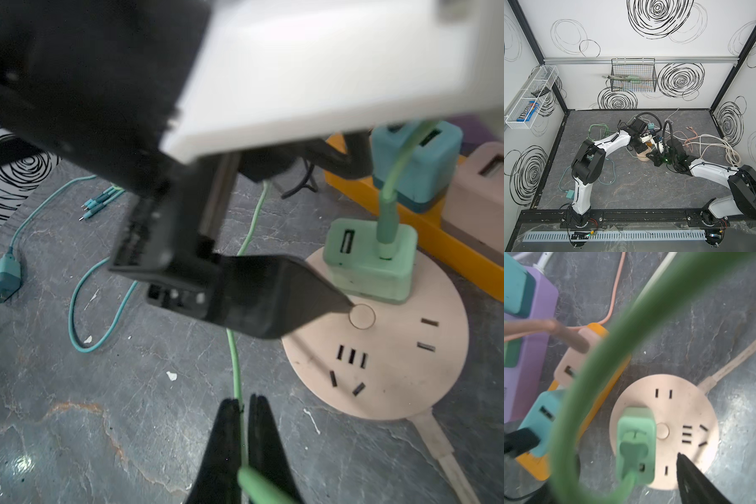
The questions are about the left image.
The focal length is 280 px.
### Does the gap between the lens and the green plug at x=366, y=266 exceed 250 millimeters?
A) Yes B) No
B

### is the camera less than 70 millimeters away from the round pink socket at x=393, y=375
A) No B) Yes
A

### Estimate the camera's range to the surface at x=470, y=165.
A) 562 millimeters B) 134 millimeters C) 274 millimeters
B

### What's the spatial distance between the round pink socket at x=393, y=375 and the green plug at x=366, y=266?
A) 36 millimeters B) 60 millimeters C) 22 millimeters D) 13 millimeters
B

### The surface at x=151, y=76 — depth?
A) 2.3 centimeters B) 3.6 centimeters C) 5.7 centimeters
C

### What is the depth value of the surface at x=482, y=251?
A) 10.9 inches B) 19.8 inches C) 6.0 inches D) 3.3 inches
C

